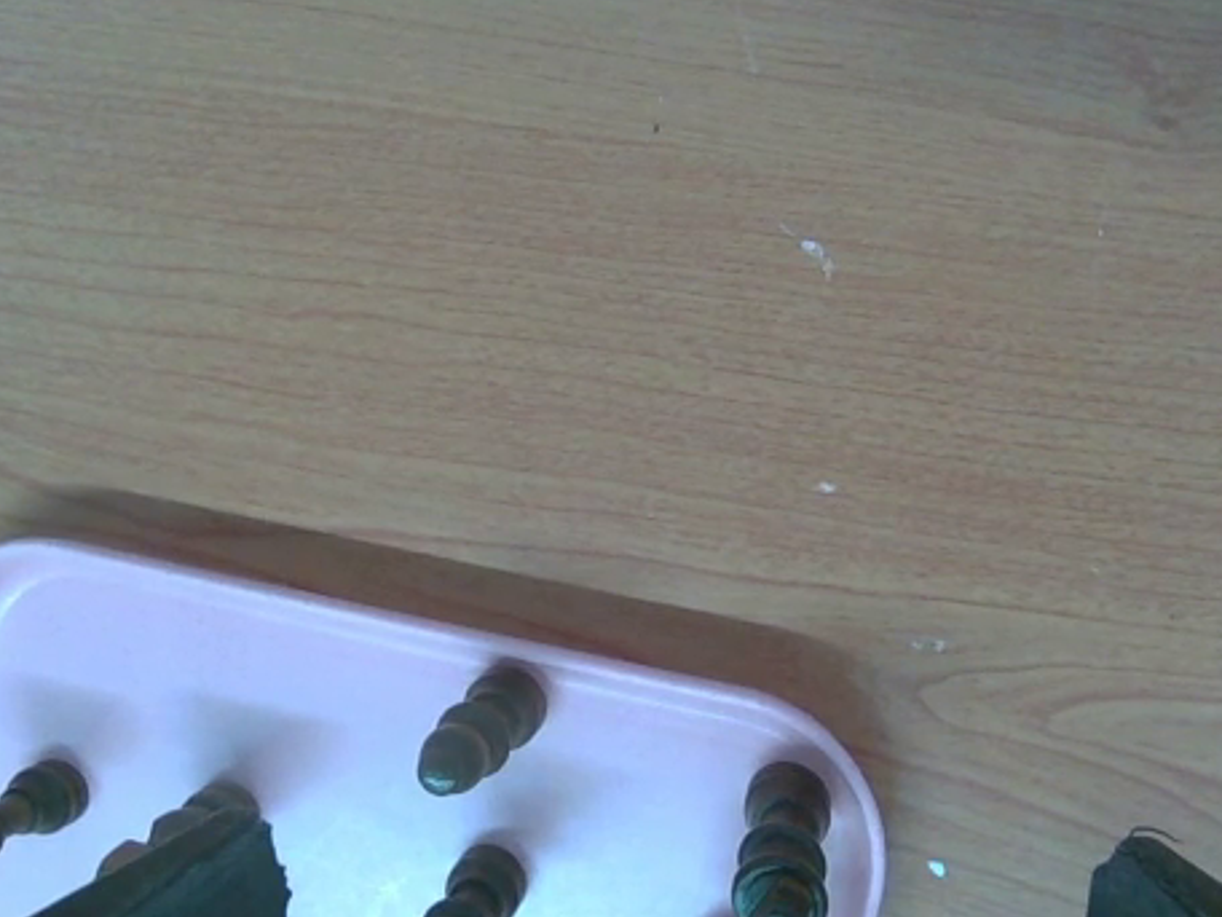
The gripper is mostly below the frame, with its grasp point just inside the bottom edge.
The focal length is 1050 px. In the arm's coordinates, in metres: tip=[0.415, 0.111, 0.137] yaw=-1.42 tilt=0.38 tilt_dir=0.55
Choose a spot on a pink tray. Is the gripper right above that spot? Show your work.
Pink tray: at (172, 677)
Spot straight below the gripper: (789, 615)
Offset right in the picture: about -0.140 m
Offset up in the picture: about -0.020 m
Picture right, in the arm's axes = (cos(yaw), sin(yaw)) = (cos(-1.42), sin(-1.42)) = (0.150, -0.989)
Picture up, in the arm's axes = (-sin(yaw), cos(yaw)) = (0.989, 0.150)
Move = offset right * picture right + offset up * picture up = -0.140 * (0.150, -0.989) + (-0.020) * (0.989, 0.150) = (-0.041, 0.135) m
Target = tip + move = (0.415, 0.111) + (-0.041, 0.135) = (0.374, 0.246) m
Distance to move = sqrt((-0.041)^2 + 0.135^2) = 0.141 m
Lined up (within 0.02 m)? 0.141 >= 0.02, so no
